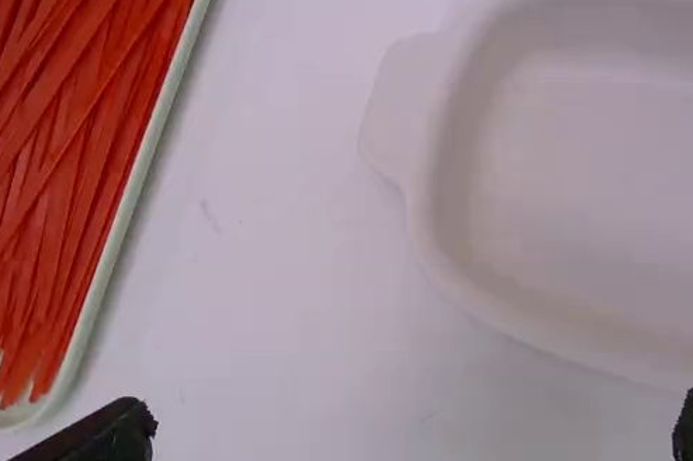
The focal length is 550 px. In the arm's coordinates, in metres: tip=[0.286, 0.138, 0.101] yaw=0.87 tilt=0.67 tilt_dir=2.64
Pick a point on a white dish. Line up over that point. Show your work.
White dish: pixel (636, 190)
Spot straight below the gripper: (469, 375)
Gap right in the picture ≈ 0.072 m
Gap up in the picture ≈ 0.075 m
Picture right, in the arm's axes = (cos(yaw), sin(yaw)) = (cos(0.87), sin(0.87)) = (0.645, 0.764)
Picture up, in the arm's axes = (-sin(yaw), cos(yaw)) = (-0.764, 0.645)
Move = gap right × picture right + gap up × picture up = 0.072 × (0.645, 0.764) + 0.075 × (-0.764, 0.645) = (-0.011, 0.103) m
New position = tip + move = (0.286, 0.138) + (-0.011, 0.103) = (0.275, 0.241) m
Length of the move = √((-0.011)² + 0.103²) = 0.104 m
Already lined up (within 0.02 m)? 0.104 ≥ 0.02, so no
